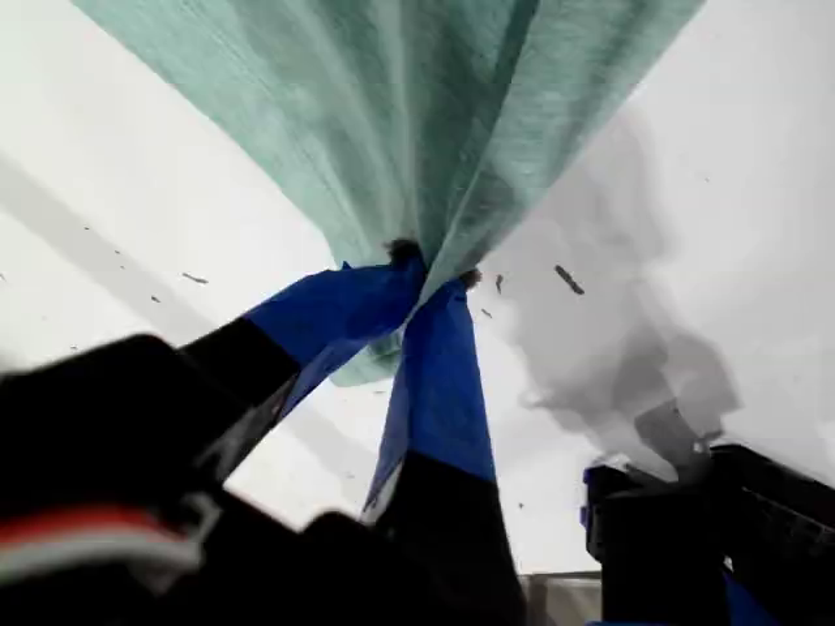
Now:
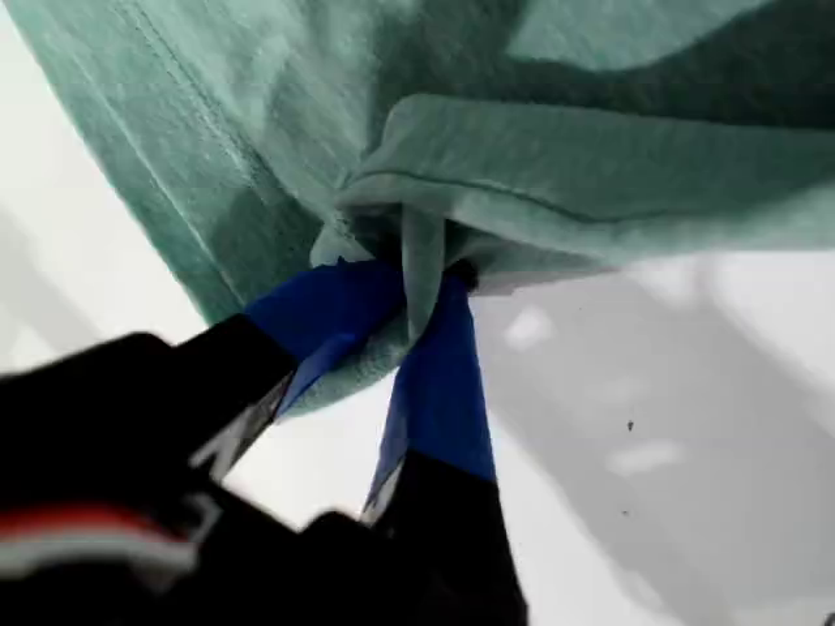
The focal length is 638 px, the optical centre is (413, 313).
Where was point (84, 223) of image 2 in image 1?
out of view
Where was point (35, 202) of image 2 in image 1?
out of view
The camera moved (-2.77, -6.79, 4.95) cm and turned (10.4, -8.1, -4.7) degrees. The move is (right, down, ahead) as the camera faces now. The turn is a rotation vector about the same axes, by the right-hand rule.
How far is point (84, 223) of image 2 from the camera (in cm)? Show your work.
Match in image 1: out of view, so can't triangulate
Depth by eye ≈ 19.6 cm
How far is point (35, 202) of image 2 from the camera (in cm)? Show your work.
Match in image 1: out of view, so can't triangulate
Depth by eye ≈ 20.1 cm
